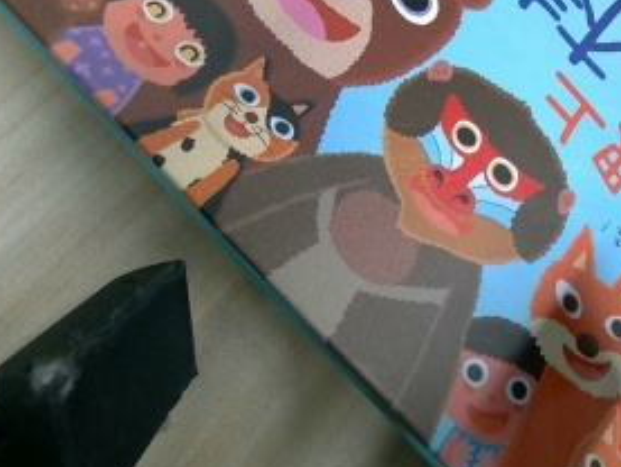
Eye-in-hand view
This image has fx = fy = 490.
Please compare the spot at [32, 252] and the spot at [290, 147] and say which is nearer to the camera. The spot at [290, 147].
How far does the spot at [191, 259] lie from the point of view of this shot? 11.6 cm.
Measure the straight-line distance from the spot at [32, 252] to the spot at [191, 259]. 3.2 cm.
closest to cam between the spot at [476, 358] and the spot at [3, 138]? The spot at [476, 358].
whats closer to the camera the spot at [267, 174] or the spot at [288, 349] The spot at [267, 174].
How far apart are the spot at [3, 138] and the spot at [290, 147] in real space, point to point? 6.7 cm.
